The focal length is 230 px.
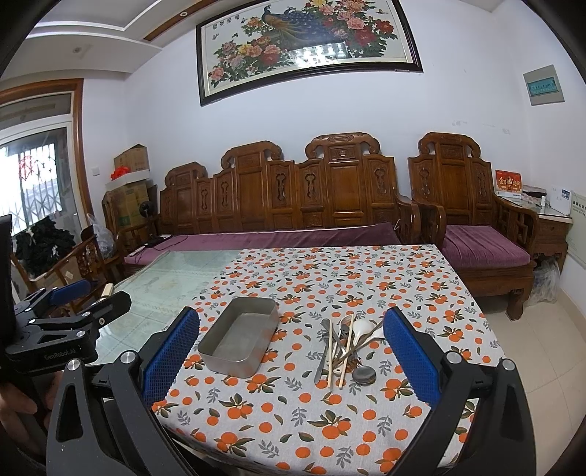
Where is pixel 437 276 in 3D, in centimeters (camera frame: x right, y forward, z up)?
(45.5, 59.6, -9.4)

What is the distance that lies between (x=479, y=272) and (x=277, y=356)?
39.07 inches

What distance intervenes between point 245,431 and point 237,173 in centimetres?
171.3

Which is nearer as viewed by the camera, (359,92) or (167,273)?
(167,273)

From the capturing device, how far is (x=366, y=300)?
56.3 cm

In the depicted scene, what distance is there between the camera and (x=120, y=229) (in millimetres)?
1652

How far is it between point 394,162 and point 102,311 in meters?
1.610

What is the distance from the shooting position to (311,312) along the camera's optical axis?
0.555 meters

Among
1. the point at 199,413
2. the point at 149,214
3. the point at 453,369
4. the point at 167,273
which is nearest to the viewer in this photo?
the point at 453,369

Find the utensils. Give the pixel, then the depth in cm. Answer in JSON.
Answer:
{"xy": [346, 346], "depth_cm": 42.1}

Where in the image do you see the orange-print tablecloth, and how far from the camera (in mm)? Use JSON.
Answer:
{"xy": [330, 414], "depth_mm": 289}

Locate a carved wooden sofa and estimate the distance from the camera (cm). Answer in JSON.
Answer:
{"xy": [289, 198], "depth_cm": 160.1}

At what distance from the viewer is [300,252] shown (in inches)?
36.34

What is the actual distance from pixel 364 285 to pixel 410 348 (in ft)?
1.897

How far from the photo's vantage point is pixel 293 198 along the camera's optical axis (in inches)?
62.67

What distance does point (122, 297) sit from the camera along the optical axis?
14.4 cm

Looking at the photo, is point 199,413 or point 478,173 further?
point 478,173

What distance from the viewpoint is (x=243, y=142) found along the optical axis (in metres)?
1.635

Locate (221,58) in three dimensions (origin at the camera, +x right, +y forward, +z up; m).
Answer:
(-0.602, 1.365, 1.627)

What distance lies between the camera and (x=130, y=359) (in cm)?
6.3
